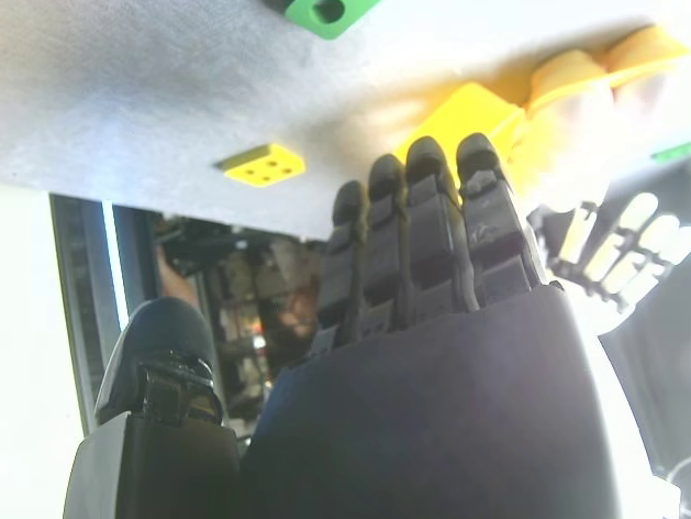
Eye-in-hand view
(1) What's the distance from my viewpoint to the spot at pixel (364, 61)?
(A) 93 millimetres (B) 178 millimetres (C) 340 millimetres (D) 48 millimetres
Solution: B
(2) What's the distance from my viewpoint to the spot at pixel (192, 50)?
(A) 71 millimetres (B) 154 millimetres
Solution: B
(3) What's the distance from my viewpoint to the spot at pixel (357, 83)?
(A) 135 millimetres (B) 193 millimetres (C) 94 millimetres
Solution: B
